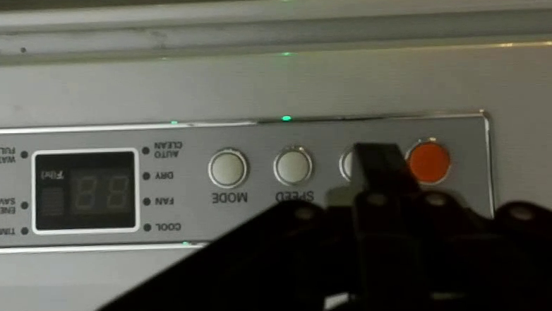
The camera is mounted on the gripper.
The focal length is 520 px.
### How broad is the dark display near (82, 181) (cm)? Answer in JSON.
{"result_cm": 4.0}

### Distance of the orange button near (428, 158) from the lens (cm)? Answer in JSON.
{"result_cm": 19.9}

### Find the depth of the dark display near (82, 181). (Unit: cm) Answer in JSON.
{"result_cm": 20.5}

